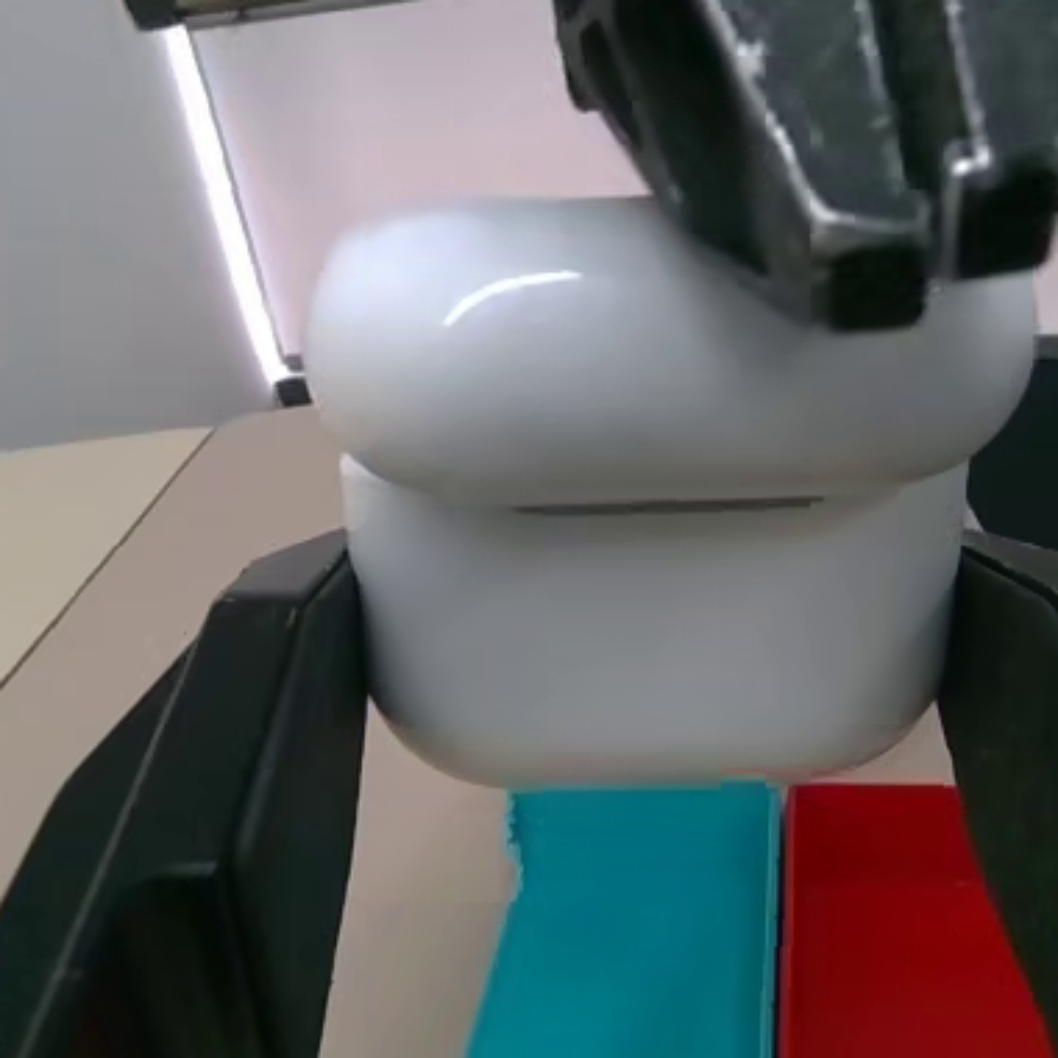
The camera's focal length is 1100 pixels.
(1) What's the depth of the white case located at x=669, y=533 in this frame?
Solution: Around 8.4 centimeters.
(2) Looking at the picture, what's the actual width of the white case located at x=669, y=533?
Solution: Around 4.7 centimeters.
